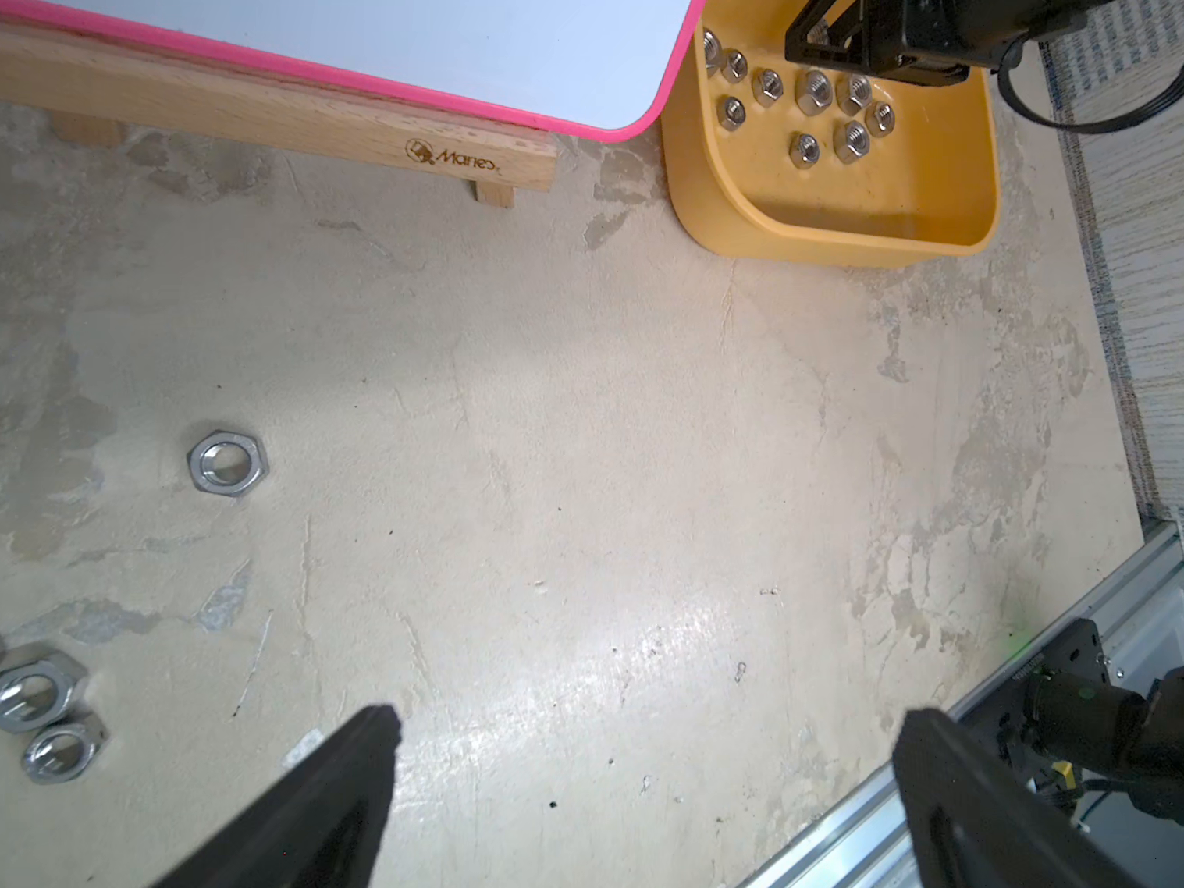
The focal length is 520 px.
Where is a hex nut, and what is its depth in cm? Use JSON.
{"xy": [63, 750], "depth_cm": 18.8}
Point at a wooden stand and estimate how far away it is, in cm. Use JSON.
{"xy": [99, 83], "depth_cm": 16.5}
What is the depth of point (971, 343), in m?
0.44
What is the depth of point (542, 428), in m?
0.28
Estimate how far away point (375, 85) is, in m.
0.20
